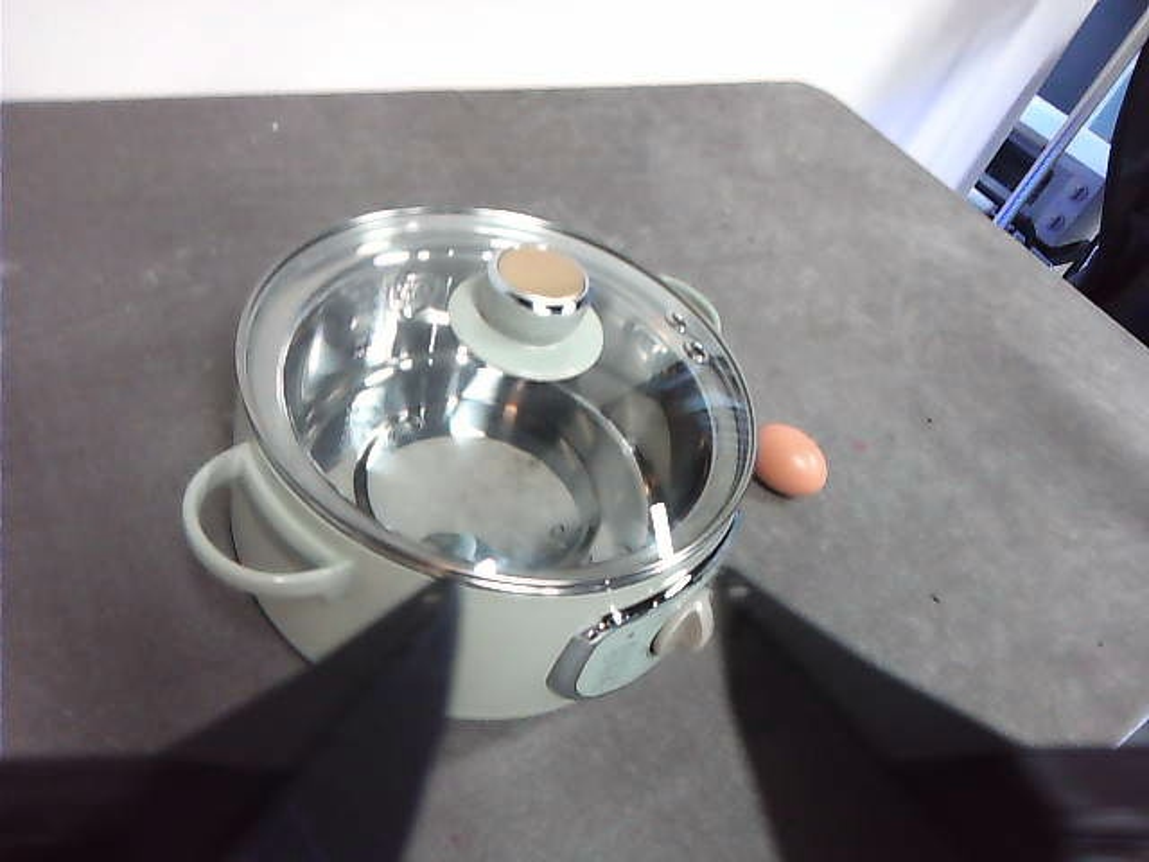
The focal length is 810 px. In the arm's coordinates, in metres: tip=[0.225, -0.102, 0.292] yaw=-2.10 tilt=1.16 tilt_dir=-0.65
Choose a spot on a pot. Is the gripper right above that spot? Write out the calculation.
Pot: at (476, 537)
Where the gripper would land: below the picture
Error right in the picture ≈ 0.003 m
Error up in the picture ≈ 0.197 m
Picture right, in the arm's axes = (cos(yaw), sin(yaw)) = (cos(-2.10), sin(-2.10)) = (-0.505, -0.863)
Picture up, in the arm's axes = (-sin(yaw), cos(yaw)) = (0.863, -0.505)
Move = error right · picture right + error up · picture up = 0.003 · (-0.505, -0.863) + 0.197 · (0.863, -0.505) = (0.168, -0.102) m
Goal = tip + move = (0.225, -0.102) + (0.168, -0.102) = (0.393, -0.204) m
Distance to move = √(0.168² + (-0.102)²) = 0.197 m
Lined up (within 0.02 m)? 0.197 ≥ 0.02, so no
